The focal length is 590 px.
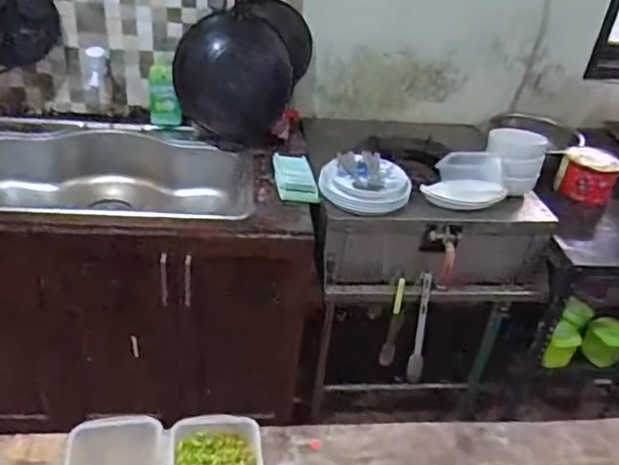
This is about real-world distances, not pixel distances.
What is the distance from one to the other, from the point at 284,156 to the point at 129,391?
29.86 inches

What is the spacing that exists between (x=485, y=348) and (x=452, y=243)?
0.392 metres

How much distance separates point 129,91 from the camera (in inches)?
69.52

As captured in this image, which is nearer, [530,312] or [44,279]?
[44,279]

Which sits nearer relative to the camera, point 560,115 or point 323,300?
point 323,300

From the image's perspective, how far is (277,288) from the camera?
145.5 centimetres

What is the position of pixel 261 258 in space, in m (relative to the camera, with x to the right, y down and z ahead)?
(-0.115, 0.063, 1.393)

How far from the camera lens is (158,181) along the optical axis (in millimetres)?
1859

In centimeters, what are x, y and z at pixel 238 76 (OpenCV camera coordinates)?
(-20.7, -45.3, 169.6)

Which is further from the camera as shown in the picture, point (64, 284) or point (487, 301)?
point (487, 301)

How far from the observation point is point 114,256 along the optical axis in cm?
138.2

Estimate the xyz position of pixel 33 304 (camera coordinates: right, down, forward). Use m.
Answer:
(-0.666, 0.172, 1.386)

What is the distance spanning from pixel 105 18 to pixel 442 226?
43.29 inches

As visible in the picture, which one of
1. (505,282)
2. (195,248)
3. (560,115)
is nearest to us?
(195,248)

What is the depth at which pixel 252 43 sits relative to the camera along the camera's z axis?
167.6 centimetres

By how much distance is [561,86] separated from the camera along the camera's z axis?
6.155ft

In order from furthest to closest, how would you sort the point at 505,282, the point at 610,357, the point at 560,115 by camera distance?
1. the point at 560,115
2. the point at 610,357
3. the point at 505,282

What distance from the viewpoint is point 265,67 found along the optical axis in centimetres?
171.2

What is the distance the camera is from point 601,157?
1.630 metres

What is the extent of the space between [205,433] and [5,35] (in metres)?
1.403

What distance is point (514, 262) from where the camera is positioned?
151.1cm

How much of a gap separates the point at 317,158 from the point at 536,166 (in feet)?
1.896

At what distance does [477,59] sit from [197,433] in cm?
146.2
